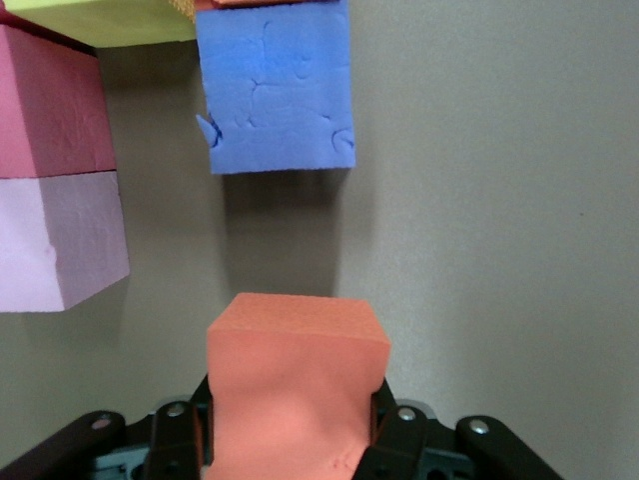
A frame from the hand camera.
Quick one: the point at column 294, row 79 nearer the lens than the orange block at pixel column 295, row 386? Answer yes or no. No.
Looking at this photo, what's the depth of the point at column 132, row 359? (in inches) Around 9.7 inches.
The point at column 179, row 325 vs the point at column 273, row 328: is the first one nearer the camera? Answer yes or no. No.
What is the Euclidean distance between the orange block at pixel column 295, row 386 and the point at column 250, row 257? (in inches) Around 4.4 inches.
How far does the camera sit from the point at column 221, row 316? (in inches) Around 5.3 inches.
